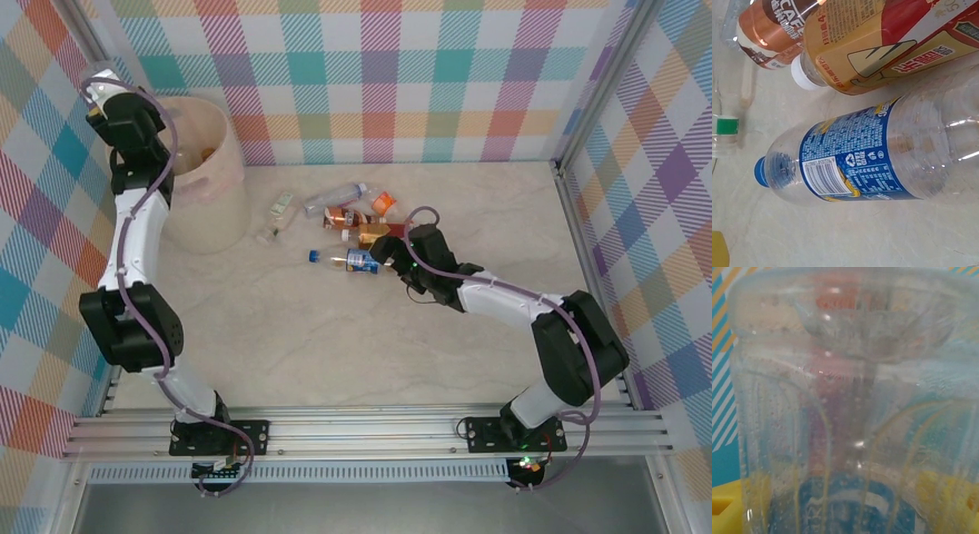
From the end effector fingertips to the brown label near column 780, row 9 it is 0.195m.
